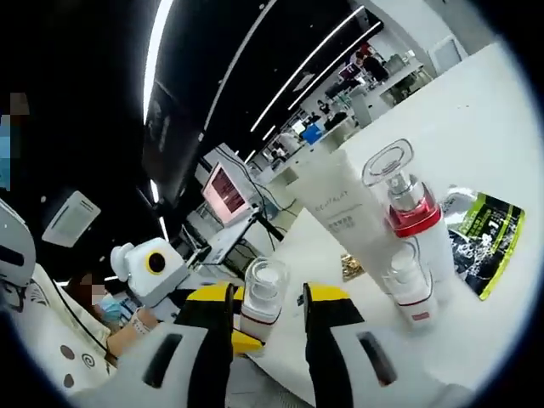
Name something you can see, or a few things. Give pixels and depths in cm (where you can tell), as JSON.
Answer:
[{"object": "green-and-black sachet", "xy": [484, 242]}, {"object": "small white bottle", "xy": [410, 285], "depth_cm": 7.7}, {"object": "tube", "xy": [344, 212], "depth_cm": 12.1}, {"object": "pump bottle", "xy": [262, 297], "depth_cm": 10.8}, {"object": "red-collared bottle", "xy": [406, 204], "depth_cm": 8.7}]

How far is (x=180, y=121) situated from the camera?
1.741 feet

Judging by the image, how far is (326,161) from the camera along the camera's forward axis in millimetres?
109

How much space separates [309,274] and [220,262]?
31.2cm

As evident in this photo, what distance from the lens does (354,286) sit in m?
0.230

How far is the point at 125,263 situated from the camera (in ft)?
0.498

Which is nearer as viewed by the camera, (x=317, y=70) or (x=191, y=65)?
(x=191, y=65)

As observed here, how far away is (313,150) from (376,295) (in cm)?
261.8

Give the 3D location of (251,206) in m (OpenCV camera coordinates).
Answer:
(-0.068, 0.008, 0.669)

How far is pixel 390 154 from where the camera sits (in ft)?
0.297

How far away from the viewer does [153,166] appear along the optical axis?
82.4 cm

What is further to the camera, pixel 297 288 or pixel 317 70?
pixel 317 70

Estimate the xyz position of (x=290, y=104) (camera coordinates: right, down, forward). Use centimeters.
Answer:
(59.0, -286.2, 452.8)

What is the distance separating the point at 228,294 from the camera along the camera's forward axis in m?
0.092

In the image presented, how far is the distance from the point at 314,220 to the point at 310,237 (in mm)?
80

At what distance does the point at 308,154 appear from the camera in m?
2.657

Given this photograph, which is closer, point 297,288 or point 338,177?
point 338,177

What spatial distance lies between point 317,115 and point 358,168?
4.685 metres
